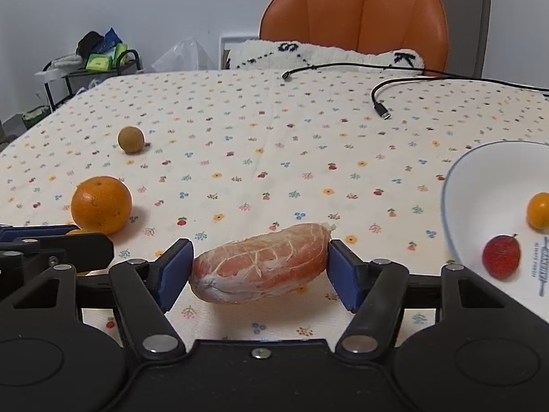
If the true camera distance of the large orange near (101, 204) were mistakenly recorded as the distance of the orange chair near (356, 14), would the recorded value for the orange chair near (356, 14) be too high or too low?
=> too low
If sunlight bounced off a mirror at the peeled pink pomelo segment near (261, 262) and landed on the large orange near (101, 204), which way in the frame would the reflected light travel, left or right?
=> left
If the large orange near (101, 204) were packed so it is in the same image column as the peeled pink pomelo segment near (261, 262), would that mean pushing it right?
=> yes
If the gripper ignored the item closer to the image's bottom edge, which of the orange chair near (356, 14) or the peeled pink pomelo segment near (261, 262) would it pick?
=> the orange chair
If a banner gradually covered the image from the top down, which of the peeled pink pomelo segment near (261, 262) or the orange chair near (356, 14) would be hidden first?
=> the orange chair
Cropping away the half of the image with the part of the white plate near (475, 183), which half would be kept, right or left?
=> left
